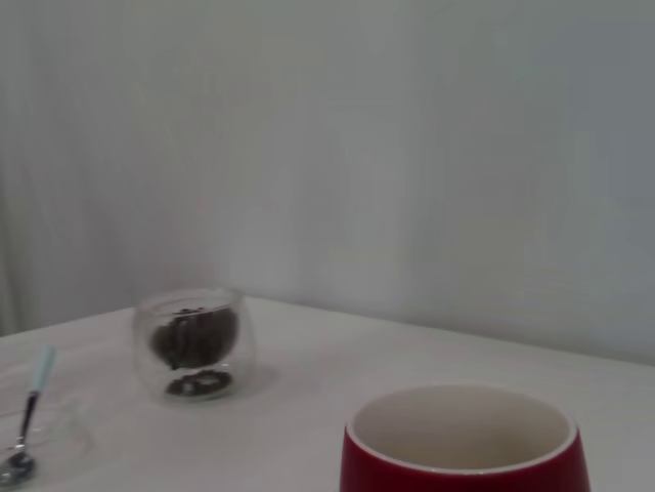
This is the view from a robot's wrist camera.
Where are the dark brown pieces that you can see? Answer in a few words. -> In the clear rounded cup
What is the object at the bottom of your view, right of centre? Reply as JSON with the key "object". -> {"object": "red cup with a white interior"}
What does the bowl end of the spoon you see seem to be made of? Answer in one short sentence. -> It seems to be made of shiny metal.
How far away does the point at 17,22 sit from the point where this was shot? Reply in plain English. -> Roughly 45.9 in from the viewpoint.
